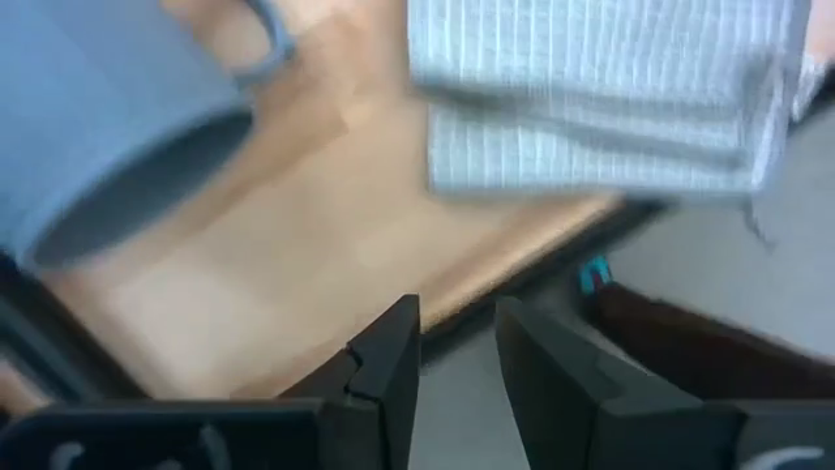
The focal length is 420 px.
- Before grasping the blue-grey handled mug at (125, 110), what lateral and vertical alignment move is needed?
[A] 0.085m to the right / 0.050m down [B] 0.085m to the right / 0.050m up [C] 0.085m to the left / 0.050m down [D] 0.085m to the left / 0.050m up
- D
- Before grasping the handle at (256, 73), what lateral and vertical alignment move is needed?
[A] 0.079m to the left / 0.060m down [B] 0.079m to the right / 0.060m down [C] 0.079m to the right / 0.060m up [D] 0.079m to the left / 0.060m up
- D
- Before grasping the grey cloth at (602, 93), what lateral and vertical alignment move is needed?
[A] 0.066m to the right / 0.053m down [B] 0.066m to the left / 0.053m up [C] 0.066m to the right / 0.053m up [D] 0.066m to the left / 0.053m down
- C
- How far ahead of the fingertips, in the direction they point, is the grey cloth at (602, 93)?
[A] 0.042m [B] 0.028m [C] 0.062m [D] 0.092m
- D
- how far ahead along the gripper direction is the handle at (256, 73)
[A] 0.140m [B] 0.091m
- B
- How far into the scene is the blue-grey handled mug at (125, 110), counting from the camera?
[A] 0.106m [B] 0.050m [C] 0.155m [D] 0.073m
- A
